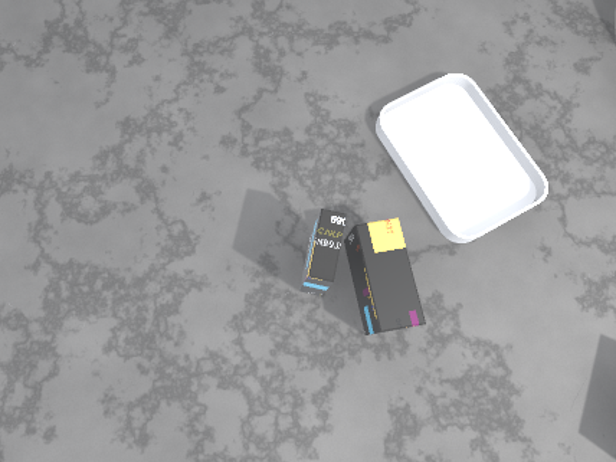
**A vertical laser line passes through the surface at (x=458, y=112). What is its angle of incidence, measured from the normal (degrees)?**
0 degrees.

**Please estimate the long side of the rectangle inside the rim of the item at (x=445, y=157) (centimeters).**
9.1 cm.

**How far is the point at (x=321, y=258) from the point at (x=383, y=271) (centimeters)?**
3.7 cm.

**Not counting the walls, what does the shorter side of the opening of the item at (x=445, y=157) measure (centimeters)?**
6.4 cm.

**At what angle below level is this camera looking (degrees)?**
75 degrees.

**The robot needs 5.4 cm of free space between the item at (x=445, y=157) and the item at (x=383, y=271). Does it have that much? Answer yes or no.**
No.

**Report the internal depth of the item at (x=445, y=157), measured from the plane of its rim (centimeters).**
1.0 cm.

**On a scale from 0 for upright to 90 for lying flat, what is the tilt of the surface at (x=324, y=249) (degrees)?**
90 degrees.

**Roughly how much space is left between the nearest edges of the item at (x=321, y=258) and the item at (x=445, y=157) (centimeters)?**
5.9 cm.

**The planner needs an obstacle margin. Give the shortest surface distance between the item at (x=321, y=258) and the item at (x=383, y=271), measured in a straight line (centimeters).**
0.7 cm.

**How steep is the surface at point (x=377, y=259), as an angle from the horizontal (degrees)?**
0 degrees.

